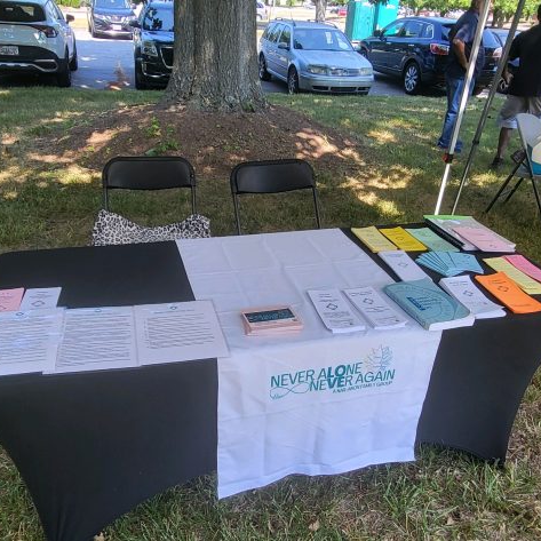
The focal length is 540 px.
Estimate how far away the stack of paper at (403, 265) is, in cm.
217.4
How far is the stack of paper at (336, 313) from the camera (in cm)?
179.9
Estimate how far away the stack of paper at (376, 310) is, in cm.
182.5
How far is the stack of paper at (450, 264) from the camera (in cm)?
218.6
